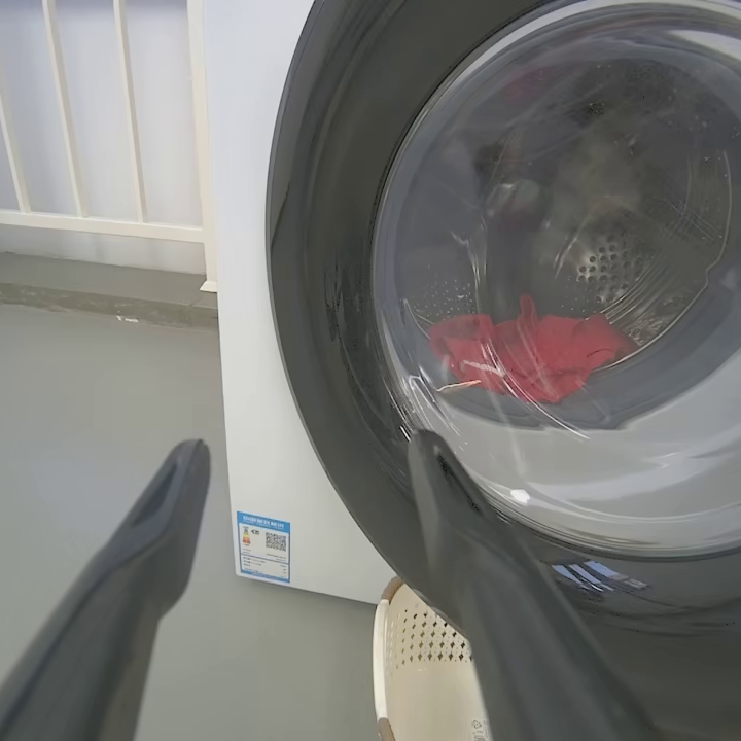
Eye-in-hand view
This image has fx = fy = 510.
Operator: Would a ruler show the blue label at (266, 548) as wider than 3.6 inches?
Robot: No
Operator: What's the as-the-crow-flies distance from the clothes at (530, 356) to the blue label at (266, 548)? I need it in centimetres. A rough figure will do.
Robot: Approximately 34 centimetres
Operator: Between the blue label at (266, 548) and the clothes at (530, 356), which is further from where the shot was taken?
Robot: The blue label
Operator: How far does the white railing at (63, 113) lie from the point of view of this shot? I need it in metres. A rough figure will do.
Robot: Approximately 1.01 metres
